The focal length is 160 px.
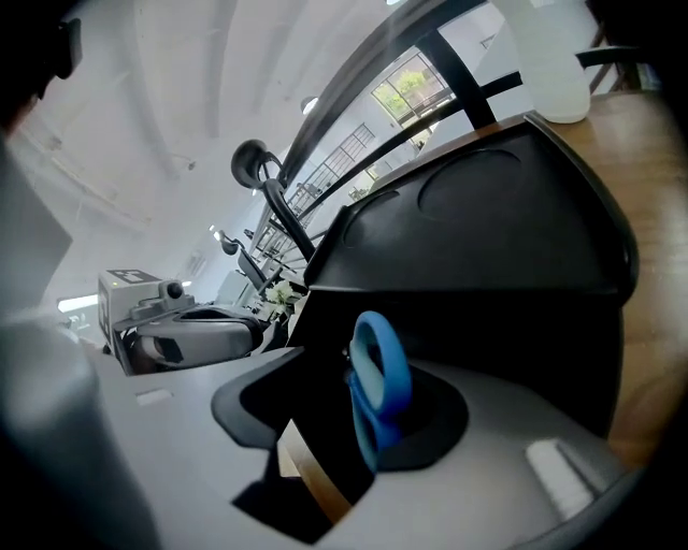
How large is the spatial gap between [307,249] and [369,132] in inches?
323.22

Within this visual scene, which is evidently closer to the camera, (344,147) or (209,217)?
(209,217)

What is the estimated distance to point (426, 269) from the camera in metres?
0.090

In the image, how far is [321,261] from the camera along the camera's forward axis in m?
0.205

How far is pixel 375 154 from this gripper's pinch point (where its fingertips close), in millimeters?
556

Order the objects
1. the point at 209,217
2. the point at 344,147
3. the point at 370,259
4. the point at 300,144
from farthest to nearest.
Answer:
1. the point at 344,147
2. the point at 209,217
3. the point at 300,144
4. the point at 370,259

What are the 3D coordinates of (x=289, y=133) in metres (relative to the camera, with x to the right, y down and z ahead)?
(-1.580, -4.197, 4.074)

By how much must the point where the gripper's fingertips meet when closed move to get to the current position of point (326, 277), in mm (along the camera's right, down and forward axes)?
(-9, -42, 74)

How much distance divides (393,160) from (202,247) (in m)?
7.989

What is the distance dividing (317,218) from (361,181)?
109.29 inches

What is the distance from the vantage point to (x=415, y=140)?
5514 mm

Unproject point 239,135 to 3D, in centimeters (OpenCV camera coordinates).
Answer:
(-271.8, -355.9, 319.3)

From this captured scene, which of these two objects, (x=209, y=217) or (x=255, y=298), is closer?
(x=255, y=298)

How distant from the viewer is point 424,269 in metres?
0.091

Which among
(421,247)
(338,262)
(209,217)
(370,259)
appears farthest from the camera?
(209,217)

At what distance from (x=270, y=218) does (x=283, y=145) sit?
4.515 metres

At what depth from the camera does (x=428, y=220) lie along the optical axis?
107mm

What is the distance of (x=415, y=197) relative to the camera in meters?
0.130

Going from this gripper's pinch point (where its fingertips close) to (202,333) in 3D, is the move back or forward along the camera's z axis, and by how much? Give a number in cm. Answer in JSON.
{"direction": "back", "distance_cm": 2.2}

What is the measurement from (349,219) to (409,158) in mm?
8283

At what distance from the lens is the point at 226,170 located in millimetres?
3301

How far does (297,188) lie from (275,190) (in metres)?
5.881

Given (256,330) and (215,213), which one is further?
(215,213)

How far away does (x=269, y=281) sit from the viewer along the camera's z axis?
3.205ft

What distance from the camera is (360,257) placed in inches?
5.91

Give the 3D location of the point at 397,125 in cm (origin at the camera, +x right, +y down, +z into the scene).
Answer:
(232.8, -587.8, 516.2)

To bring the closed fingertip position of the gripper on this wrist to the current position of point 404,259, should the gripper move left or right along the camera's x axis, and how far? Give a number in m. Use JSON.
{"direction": "right", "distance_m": 0.051}
